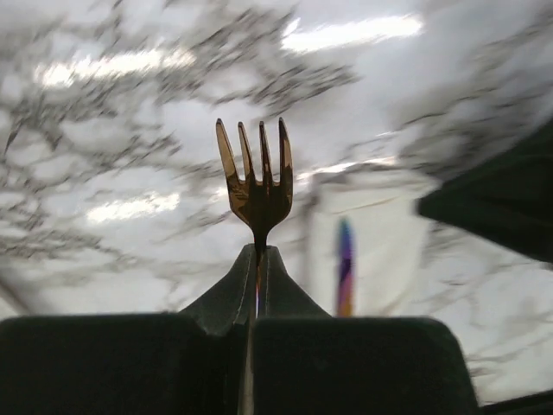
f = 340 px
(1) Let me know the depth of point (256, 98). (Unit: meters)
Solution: 0.212 m
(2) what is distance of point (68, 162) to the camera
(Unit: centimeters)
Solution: 21.0 cm
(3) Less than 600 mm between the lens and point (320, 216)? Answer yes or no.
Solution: yes
